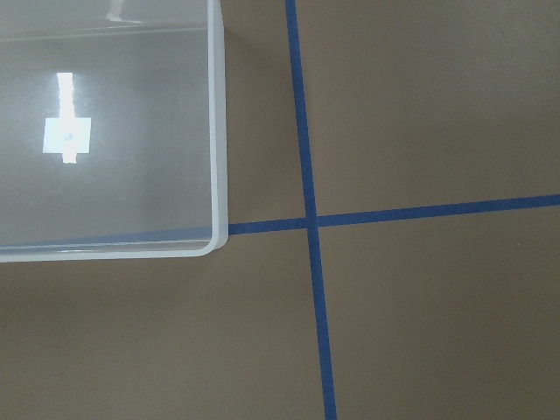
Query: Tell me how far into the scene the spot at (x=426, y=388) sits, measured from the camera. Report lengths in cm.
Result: That's 35.2 cm.
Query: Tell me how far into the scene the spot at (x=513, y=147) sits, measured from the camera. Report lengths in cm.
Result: That's 37.7 cm.
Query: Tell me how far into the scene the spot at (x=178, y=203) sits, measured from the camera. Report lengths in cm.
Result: That's 37.9 cm.
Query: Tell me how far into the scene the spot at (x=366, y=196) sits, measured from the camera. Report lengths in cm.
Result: That's 37.5 cm.
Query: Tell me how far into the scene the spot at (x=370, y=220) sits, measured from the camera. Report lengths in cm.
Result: That's 37.2 cm.
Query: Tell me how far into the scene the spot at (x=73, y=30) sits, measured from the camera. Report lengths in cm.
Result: That's 40.2 cm.
